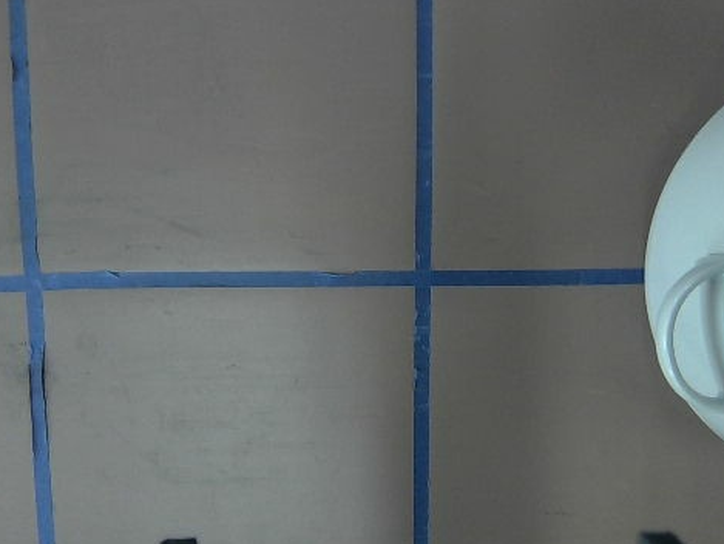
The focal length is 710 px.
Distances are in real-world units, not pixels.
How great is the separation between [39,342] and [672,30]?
427mm

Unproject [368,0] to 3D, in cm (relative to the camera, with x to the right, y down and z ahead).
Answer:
(0.4, -15.9, 42.4)

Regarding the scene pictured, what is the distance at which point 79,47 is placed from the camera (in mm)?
425

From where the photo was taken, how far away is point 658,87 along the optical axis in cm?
43.0

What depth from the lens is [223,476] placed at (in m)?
0.449

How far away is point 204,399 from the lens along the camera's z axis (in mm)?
444

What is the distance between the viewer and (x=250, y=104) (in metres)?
0.429

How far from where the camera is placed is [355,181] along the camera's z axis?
434mm

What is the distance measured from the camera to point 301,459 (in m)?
0.448

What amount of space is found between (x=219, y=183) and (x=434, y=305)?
5.92 inches

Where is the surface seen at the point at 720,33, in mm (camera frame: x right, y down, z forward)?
(213, -142, 428)

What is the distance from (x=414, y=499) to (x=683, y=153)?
0.270 metres

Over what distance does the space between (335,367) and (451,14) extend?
22.3cm

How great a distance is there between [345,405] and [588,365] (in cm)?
15.4

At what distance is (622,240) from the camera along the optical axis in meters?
0.438

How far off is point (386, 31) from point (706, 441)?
0.322 metres

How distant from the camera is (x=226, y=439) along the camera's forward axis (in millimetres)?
447

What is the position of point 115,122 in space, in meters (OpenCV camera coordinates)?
(-0.148, -0.089, 0.429)
